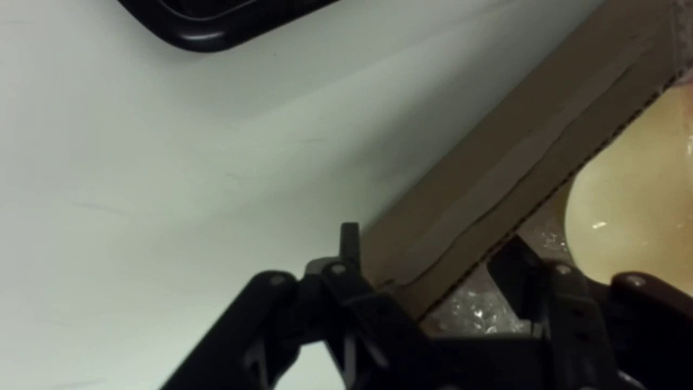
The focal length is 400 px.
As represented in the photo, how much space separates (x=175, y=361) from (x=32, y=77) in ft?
0.574

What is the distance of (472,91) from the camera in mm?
226

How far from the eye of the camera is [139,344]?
236mm

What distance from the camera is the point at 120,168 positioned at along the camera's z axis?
218 mm

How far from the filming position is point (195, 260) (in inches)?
9.04

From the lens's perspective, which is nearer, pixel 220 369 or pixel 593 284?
pixel 220 369

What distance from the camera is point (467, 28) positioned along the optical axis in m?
0.220

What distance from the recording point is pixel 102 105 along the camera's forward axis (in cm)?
21.2

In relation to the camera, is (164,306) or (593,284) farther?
(164,306)

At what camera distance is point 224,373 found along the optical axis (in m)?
0.083

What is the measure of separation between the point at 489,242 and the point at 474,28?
14.2cm

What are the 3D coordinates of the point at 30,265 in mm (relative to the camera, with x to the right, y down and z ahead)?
(-179, 39, 223)

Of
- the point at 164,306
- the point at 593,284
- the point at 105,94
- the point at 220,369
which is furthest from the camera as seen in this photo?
the point at 164,306

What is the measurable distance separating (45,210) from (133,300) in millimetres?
69

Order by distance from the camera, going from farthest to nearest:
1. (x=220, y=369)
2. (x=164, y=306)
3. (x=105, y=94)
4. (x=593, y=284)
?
1. (x=164, y=306)
2. (x=105, y=94)
3. (x=593, y=284)
4. (x=220, y=369)

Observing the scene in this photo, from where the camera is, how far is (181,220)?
0.225m

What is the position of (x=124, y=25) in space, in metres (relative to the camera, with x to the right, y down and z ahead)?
(-0.116, -0.089, 0.206)

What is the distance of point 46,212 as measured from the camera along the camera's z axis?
219mm

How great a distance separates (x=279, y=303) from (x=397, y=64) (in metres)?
0.159

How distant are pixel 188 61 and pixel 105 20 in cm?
4.5

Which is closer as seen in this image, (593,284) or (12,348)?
(593,284)

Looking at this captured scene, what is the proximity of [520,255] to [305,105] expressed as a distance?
0.450 feet

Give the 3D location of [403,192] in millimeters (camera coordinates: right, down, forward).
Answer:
(32, -3, 232)
